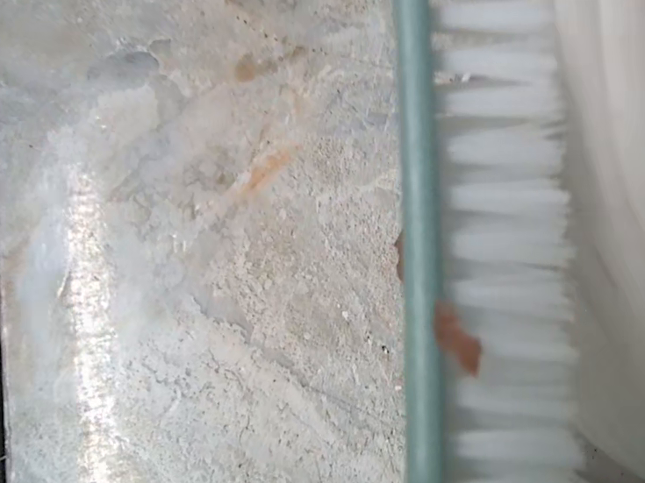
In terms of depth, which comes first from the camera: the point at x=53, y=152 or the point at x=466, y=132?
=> the point at x=466, y=132
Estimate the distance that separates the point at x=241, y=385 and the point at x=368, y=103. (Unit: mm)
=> ~108 mm
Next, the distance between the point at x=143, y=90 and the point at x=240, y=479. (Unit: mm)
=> ~136 mm
